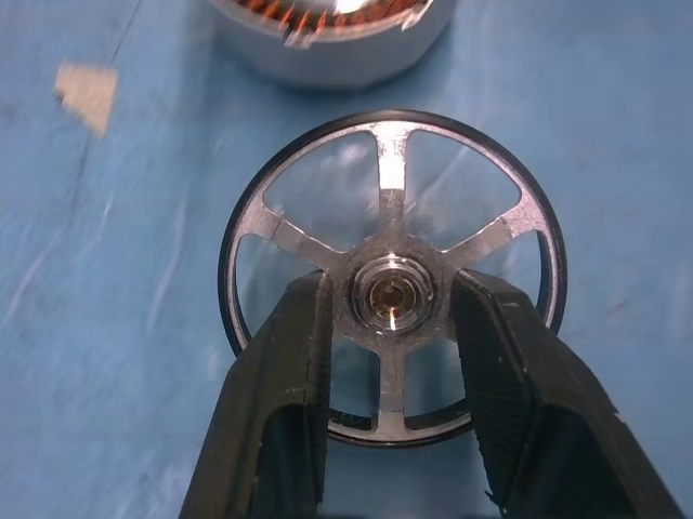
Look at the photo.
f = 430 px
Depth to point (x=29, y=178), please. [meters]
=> 0.150 m
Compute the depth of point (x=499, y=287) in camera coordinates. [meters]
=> 0.085 m
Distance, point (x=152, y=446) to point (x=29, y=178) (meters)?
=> 0.104 m
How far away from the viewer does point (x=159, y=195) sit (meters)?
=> 0.148 m
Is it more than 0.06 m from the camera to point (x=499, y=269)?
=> yep
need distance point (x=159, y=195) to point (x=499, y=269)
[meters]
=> 0.116 m
